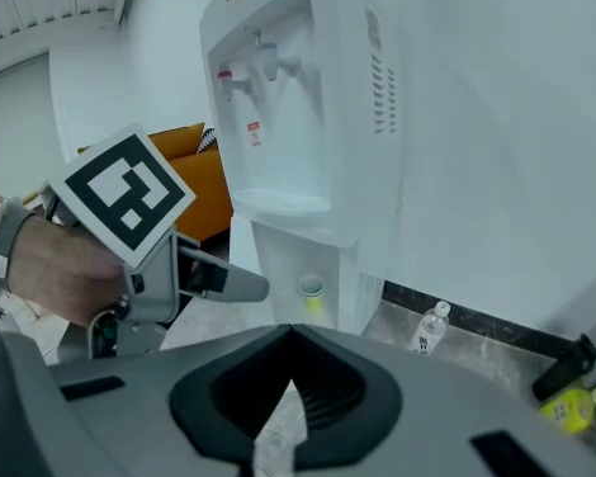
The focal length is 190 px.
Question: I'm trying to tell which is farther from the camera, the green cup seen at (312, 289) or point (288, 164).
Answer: The green cup seen at (312, 289)

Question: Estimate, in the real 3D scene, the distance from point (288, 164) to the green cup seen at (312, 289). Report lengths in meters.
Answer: 0.365 meters

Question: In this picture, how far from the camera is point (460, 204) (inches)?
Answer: 14.2 inches

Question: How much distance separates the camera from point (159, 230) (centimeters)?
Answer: 9.9 centimeters

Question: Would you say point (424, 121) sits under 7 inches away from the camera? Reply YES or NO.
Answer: NO

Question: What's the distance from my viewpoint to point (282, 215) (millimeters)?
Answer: 282 millimeters

